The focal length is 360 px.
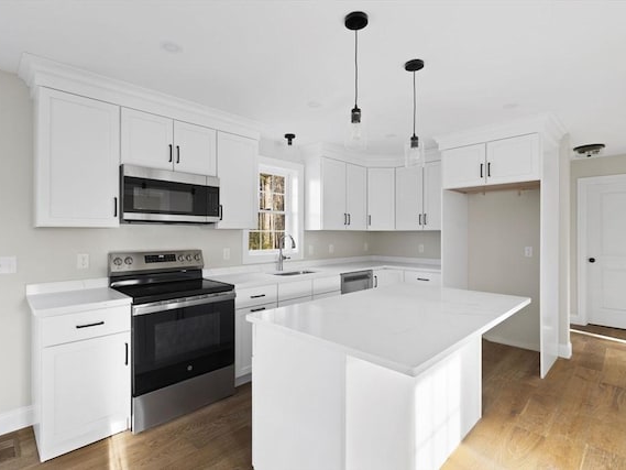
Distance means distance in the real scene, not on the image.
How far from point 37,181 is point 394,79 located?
97.1 inches

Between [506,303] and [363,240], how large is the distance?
329cm

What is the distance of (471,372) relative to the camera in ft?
7.73

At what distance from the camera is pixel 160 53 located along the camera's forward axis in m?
2.17

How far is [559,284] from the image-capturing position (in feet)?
11.8

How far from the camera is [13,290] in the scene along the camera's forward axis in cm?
243

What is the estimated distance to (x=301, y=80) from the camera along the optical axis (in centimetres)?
254

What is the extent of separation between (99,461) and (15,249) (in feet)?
4.86

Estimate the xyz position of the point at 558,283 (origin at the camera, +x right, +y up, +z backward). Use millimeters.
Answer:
(2485, -490, -3586)

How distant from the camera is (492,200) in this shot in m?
4.18

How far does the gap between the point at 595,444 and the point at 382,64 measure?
2773 millimetres

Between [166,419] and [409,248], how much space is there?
3717 mm

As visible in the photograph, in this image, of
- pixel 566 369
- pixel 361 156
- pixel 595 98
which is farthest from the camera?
pixel 361 156

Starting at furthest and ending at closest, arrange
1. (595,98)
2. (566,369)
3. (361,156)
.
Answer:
(361,156), (566,369), (595,98)

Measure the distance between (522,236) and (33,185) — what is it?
14.9 ft

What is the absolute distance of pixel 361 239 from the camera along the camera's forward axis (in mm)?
5311

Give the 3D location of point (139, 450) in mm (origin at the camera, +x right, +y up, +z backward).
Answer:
(-1061, -1318, -2201)

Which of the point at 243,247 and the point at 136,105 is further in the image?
the point at 243,247

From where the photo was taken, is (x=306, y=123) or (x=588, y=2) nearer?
(x=588, y=2)

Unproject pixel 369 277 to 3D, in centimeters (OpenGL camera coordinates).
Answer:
(70, -53, -443)

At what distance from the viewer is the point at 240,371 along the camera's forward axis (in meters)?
3.07

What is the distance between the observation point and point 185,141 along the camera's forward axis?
298 centimetres

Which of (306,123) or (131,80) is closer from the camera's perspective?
(131,80)
